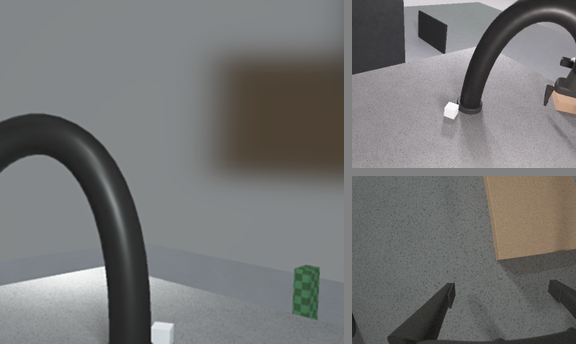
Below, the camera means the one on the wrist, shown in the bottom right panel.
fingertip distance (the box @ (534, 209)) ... 9.1 cm
